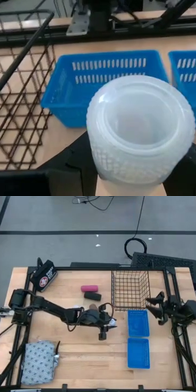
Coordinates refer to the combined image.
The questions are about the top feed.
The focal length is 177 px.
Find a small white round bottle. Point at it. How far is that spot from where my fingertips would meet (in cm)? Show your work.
Where the fingertips would meet: pixel (126, 130), depth ≈ 11.0 cm
Small white round bottle: pixel (140, 125), depth ≈ 6.6 cm
Ahead = object depth − fingertip depth = 6.6 − 11.0 = -4.4 cm
Right of the fingertips ≈ 0.1 cm
Down from the fingertips ≈ -0.9 cm
Distance = √(ahead² + right² + down²) = √((-4.4)² + 0.1² + (-0.9)²) = 4.5 cm
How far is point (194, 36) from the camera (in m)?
0.411
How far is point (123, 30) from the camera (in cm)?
42.0
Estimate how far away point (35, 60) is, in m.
0.383
